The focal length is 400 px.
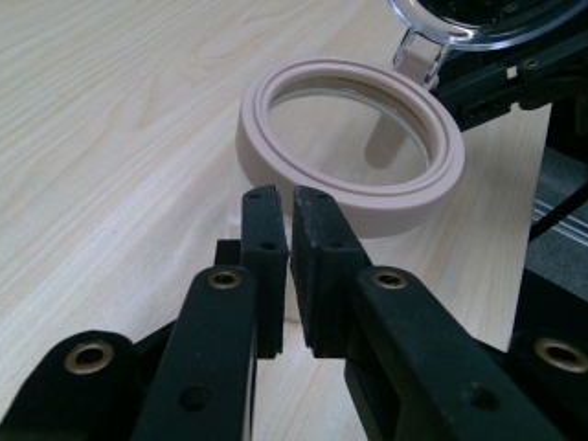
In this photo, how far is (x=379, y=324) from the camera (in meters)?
0.07

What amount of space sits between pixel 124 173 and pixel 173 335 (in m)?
0.19

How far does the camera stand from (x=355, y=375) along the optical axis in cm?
7.8

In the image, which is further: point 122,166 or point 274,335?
point 122,166

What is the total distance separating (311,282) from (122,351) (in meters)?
0.04

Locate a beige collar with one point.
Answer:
(350, 138)

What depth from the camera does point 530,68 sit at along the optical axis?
17.3 cm

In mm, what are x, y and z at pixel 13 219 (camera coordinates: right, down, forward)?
(-145, 0, 193)

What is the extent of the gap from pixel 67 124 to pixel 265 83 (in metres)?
0.16

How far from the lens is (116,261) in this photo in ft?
0.63

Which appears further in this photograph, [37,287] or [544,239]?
[544,239]

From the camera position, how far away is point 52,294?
0.17 m

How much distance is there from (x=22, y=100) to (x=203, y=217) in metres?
0.15

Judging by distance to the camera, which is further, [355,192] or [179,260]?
[179,260]

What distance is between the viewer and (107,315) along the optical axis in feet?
0.58

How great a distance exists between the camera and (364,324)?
7.2 centimetres

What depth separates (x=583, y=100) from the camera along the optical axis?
0.585 feet

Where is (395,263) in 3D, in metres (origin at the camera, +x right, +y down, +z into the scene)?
(0.056, 0.024, 0.226)
